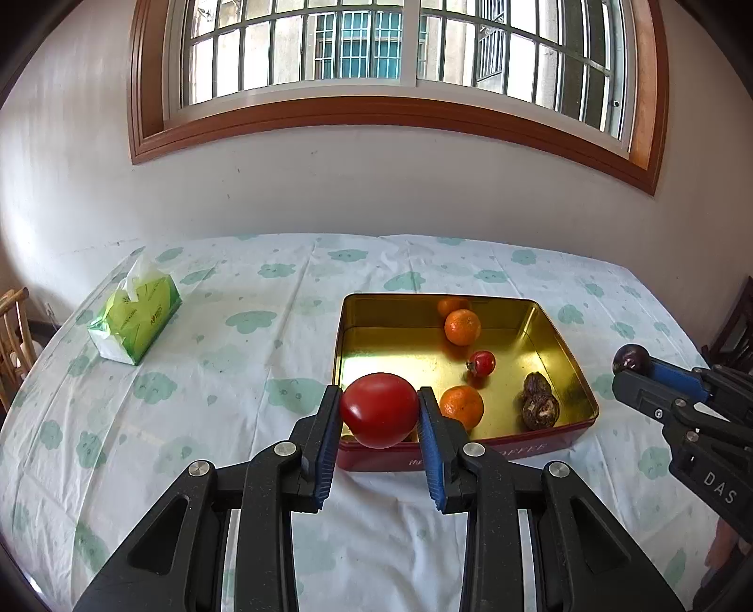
### If the camera's view of one object were obstructed by the other after lining them up, which would be getting obstructed, the small red tomato at column 377, row 404 or the green tissue pack?
the green tissue pack

### Imagine walking toward the camera from a point far beyond both objects along its line of sight. Which would you reach second, the small red tomato at column 377, row 404 or the green tissue pack?
the small red tomato

### Horizontally in the camera view, the space between the small red tomato at column 377, row 404 and the green tissue pack lies on which side of the small red tomato at column 377, row 404, right or left?
left

### In which direction, left or right, would the green tissue pack travel across the frame if it were brought toward the middle?
right

### Cutting away the image from the top down, is the small red tomato at column 377, row 404 gone before the green tissue pack?
no

